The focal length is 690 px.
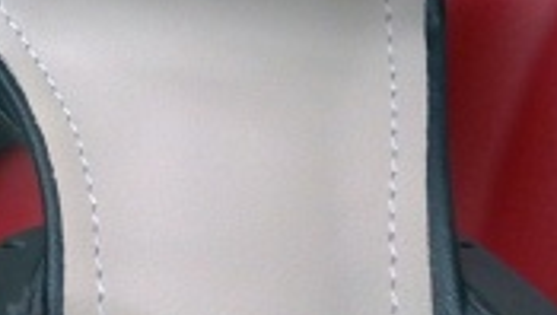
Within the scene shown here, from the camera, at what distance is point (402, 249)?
0.266 feet

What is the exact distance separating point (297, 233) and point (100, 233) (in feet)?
0.076

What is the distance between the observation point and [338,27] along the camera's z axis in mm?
90

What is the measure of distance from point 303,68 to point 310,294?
1.11 inches

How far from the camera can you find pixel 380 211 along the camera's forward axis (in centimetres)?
8.4

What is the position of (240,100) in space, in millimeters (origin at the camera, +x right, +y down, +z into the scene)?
(-5, -7, 87)

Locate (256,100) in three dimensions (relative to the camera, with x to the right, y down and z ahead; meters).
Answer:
(-0.003, -0.007, 0.087)

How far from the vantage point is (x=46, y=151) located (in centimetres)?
8.1

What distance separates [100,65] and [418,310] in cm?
4.7

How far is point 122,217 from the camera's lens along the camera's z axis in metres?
0.080

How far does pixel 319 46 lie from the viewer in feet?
0.293

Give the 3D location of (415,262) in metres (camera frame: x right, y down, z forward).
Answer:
(0.015, 0.012, 0.080)

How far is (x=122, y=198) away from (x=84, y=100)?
0.013 m

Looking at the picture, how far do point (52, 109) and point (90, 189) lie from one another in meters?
0.011

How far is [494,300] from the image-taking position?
0.253 ft

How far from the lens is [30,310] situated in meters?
0.071

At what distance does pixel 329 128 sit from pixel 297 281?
20 millimetres

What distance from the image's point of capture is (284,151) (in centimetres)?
8.6
